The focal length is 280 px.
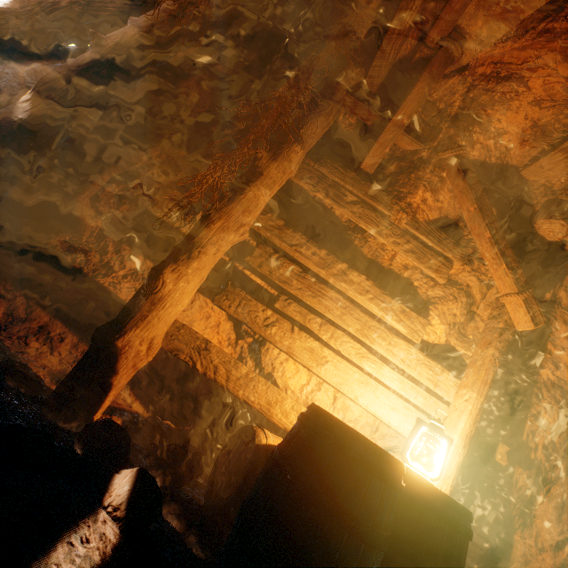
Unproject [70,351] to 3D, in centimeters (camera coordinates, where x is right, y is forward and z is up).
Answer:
(-197, 262, -63)

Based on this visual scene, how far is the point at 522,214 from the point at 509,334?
1.27 metres

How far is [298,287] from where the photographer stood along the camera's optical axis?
8.76 feet

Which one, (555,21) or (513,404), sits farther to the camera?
(513,404)

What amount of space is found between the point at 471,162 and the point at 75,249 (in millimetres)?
4034

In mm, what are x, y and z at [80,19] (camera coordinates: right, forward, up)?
(-2171, 3027, 2824)

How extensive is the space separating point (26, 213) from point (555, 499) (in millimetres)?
6112

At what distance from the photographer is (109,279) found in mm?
2803

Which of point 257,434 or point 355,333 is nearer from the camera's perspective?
point 257,434

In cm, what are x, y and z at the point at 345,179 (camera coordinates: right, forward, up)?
(66, 304, 112)

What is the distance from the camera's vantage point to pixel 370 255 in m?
3.01

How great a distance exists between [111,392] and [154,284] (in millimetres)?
820

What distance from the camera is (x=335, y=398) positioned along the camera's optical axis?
2.85 metres

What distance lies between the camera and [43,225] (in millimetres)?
2725

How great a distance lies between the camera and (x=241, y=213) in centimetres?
242

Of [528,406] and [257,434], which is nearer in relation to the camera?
[257,434]

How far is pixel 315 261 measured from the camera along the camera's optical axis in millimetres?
2746

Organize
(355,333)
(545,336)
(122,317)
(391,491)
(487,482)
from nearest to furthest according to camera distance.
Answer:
(391,491) → (122,317) → (355,333) → (487,482) → (545,336)

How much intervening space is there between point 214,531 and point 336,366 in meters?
1.43

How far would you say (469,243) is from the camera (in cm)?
308

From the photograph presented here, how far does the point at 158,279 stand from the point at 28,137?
1837 mm

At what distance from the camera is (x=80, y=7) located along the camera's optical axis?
2.96m

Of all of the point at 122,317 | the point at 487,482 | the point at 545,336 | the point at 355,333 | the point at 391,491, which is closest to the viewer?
the point at 391,491
